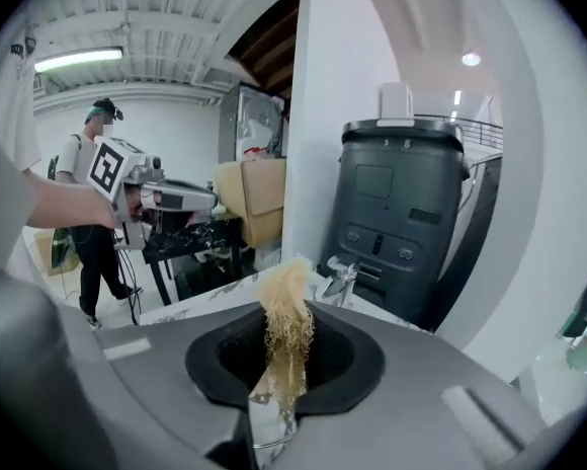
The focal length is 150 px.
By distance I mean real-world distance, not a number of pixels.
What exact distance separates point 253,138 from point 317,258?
4.205ft

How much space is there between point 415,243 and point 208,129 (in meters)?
3.60

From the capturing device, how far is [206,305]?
31.1 centimetres

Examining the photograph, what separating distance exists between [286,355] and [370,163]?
656 mm

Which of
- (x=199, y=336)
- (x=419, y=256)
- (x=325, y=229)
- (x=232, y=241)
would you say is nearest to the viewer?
(x=199, y=336)

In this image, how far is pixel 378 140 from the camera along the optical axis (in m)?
0.49

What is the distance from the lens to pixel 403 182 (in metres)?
0.47

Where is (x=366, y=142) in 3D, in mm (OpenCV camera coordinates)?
(298, -372, 524)

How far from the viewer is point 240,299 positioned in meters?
0.38

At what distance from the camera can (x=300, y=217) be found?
828mm

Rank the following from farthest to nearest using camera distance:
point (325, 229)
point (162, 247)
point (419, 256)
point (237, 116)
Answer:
point (237, 116) > point (325, 229) > point (162, 247) > point (419, 256)

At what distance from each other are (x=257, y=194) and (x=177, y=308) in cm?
58.1

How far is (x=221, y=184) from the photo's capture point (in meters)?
0.90

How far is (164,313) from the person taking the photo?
0.25m

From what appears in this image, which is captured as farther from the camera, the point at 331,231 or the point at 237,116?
the point at 237,116

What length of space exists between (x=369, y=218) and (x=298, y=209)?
364 millimetres

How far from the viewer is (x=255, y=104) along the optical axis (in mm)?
1202

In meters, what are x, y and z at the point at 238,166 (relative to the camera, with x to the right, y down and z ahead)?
(-0.260, -0.321, 0.656)

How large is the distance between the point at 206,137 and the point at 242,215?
288.0 centimetres

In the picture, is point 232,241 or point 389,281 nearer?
point 389,281

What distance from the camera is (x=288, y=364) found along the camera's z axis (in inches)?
3.57

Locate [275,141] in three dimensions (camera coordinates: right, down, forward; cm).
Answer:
(-19.2, -102.1, 149.4)
